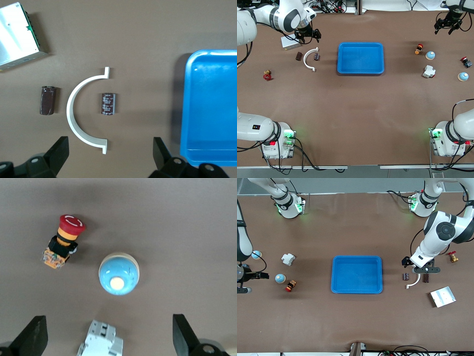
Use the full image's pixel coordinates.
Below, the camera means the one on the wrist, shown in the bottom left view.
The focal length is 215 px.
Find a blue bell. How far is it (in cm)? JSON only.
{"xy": [119, 274], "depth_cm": 30.5}
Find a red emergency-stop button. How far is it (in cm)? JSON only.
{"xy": [63, 248], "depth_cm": 30.9}
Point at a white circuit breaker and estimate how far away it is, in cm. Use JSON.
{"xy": [101, 347], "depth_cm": 34.8}
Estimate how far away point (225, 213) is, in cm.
30.6
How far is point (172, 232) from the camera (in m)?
0.320
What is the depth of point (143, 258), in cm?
33.5
